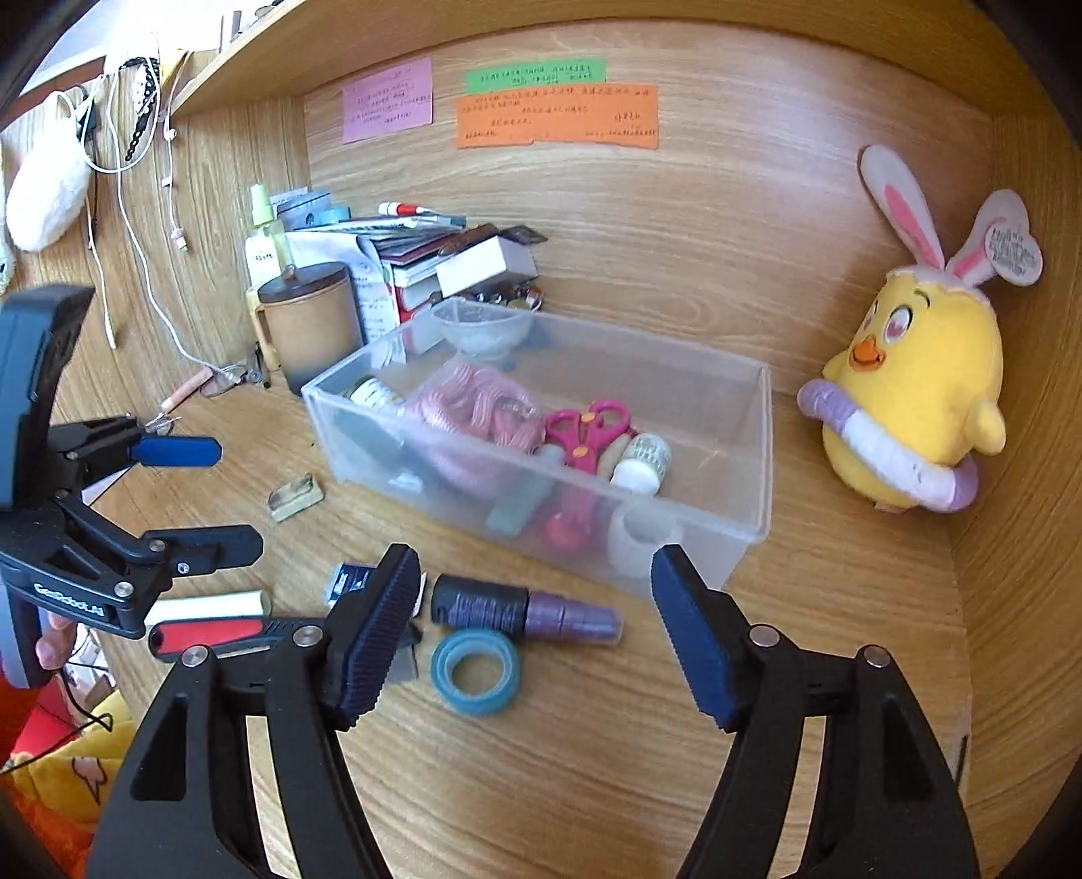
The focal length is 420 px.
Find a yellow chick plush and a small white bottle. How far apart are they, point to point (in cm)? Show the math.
Yellow chick plush: pixel (884, 386), depth ~ 19.1 cm
Small white bottle: pixel (644, 465), depth ~ 24.0 cm
Offset in the image plane ~ 16.3 cm
Depth offset = 24.0 - 19.1 = 4.9 cm
Distance = sqrt(offset in the image plane**2 + depth offset**2) = sqrt(16.3**2 + 4.9**2) = 17.0 cm
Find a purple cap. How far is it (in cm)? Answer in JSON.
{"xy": [558, 618], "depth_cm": 17.7}
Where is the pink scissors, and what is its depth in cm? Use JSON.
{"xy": [583, 435], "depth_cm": 29.1}
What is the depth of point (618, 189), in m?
0.324
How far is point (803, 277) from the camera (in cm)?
29.1
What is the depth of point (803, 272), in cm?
28.8
